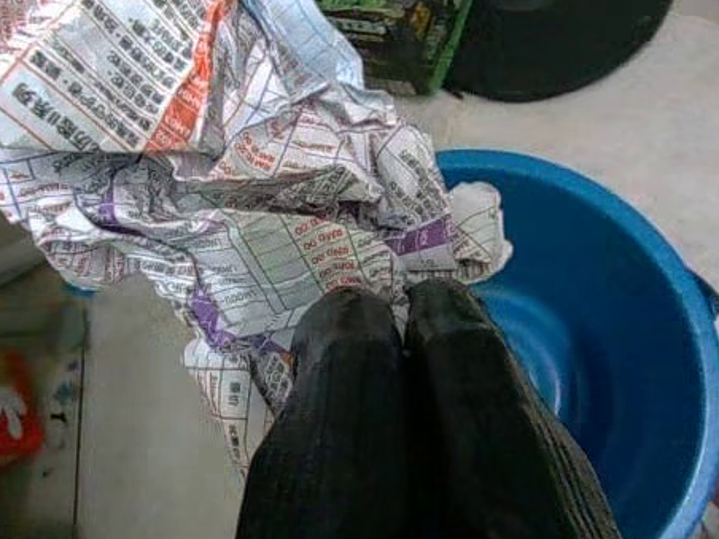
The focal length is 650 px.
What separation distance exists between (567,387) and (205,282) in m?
0.516

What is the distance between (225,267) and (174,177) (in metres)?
0.017

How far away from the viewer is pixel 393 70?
60.4 cm

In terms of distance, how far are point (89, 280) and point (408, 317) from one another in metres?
0.059

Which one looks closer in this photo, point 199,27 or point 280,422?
point 280,422

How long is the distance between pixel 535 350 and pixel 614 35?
1.027ft

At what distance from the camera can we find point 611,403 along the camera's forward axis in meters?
0.492

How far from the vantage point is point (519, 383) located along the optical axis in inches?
2.70

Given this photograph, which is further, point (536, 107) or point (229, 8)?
point (536, 107)

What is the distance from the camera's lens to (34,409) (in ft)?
2.411

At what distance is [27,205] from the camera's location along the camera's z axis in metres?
0.103

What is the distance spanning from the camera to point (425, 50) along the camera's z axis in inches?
23.01

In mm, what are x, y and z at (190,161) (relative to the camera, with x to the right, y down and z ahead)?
(-28, -18, 107)

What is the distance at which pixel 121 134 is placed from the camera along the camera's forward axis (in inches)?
3.90

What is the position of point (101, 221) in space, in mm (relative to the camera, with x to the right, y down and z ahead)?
(-42, -8, 105)

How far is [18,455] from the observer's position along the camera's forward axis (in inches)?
27.70

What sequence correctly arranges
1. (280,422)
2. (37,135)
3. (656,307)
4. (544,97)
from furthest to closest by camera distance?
(544,97), (656,307), (37,135), (280,422)

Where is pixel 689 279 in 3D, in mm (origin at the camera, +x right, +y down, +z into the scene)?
(181, 5, 356)

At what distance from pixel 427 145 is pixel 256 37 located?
3.7 cm

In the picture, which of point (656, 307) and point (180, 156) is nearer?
point (180, 156)

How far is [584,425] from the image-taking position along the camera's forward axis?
53.7 cm

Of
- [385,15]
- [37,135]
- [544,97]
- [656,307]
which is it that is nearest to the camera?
[37,135]

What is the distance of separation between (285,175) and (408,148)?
2.5cm
